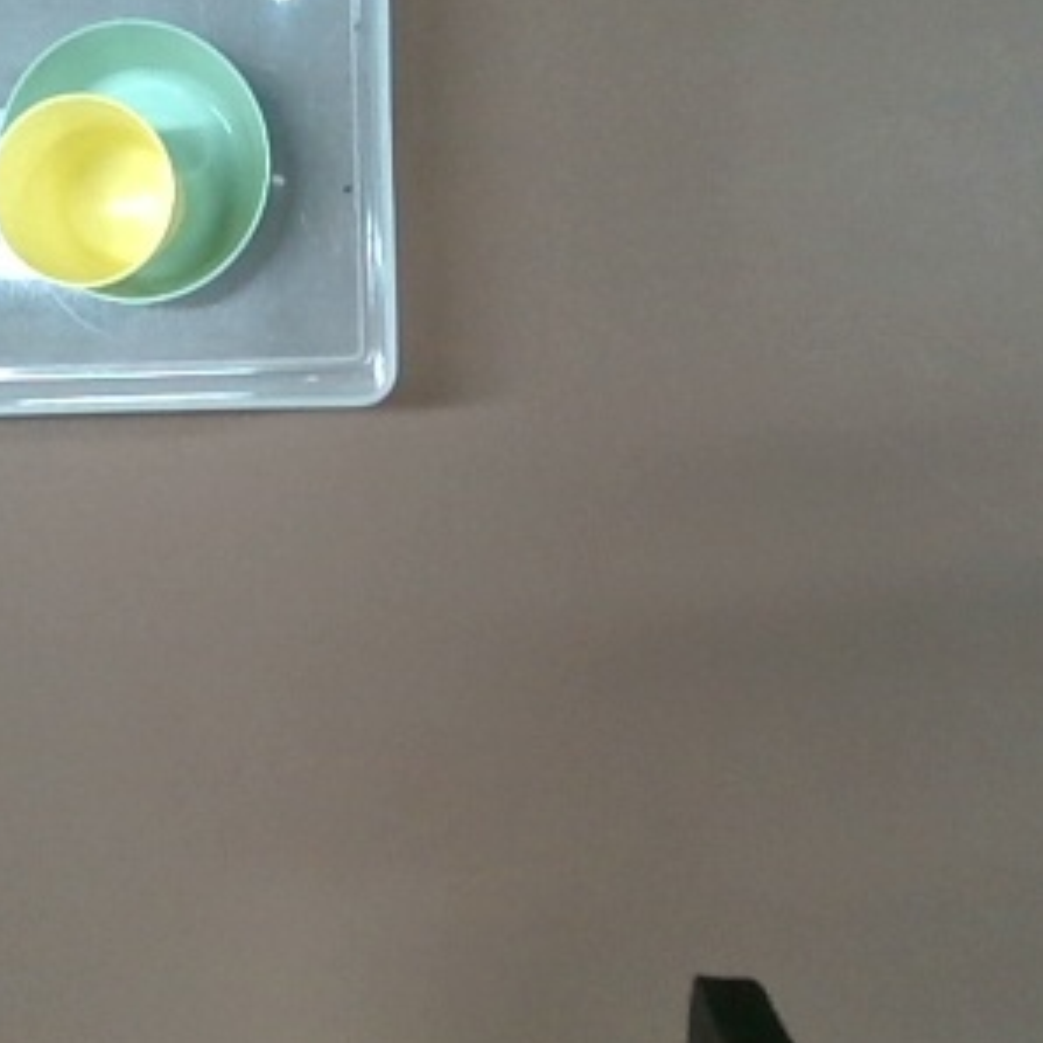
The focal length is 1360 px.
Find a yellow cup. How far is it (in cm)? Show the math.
Position in the image: (78, 190)
Edge pixels: (15, 122), (151, 258)
Size in the image = sqrt((151 - 15)^2 + (258 - 122)^2) = 192 px
Real size ≈ 7.6 cm
Depth = focal length * real size / size in the image = 1360 * 7.6 / 192 = 53.8 cm
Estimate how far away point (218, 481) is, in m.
0.652
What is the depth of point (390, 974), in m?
0.692
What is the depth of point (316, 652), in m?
0.664
